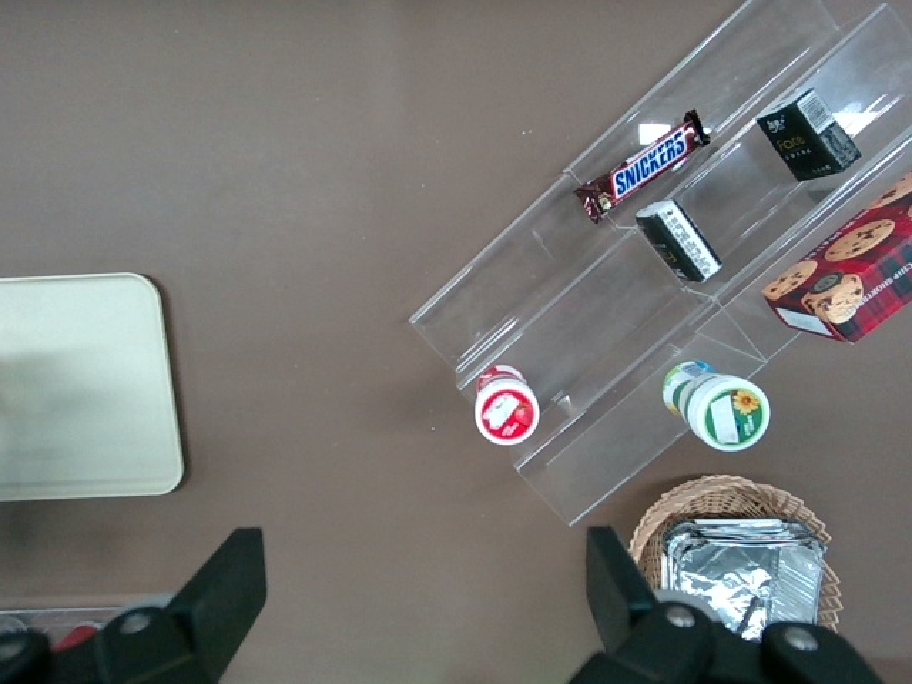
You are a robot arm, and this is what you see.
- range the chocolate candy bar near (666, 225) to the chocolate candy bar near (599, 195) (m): 0.10
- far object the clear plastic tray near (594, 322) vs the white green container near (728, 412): clear plastic tray
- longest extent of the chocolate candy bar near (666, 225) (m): 0.07
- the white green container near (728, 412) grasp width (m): 0.05
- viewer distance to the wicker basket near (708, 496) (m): 0.64
